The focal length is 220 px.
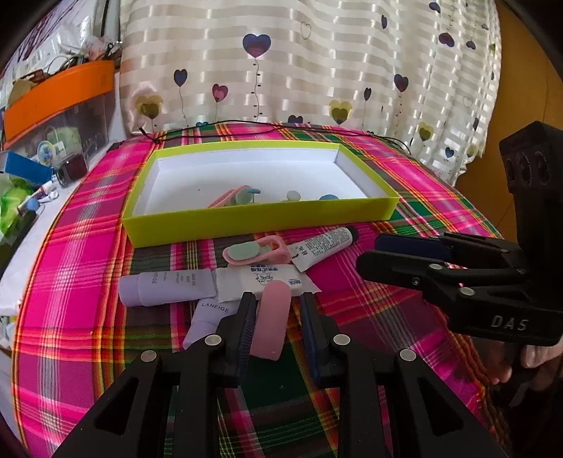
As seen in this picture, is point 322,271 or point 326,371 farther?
point 322,271

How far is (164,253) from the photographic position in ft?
0.559

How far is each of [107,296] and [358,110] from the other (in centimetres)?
71.2

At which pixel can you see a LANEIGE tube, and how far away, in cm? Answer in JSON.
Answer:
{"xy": [208, 317], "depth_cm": 11.7}

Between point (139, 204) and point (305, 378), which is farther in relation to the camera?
point (139, 204)

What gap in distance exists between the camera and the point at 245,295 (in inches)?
4.29

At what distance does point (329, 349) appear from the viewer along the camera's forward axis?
7.5 centimetres

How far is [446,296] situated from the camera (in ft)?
0.243

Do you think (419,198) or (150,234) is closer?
(150,234)

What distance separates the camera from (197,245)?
182 millimetres

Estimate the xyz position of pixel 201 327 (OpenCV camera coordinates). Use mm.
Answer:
(-44, 48, 110)

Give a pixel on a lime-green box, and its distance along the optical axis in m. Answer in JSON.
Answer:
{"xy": [246, 222], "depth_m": 0.186}

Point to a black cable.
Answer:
(294, 128)

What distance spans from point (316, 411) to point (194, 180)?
26.7 centimetres

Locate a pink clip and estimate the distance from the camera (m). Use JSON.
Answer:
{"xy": [257, 252], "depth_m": 0.155}

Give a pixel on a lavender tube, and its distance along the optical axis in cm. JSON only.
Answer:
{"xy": [165, 287], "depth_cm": 12.7}

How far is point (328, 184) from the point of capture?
28.1 cm

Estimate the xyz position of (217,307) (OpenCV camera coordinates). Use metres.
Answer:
(-0.037, 0.040, 0.124)

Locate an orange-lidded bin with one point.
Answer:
(56, 95)

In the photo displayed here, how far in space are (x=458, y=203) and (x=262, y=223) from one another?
41.0 centimetres

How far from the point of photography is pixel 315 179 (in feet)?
0.929

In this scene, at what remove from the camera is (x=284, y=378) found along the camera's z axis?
11.3 cm

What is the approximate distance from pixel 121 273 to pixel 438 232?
365 mm
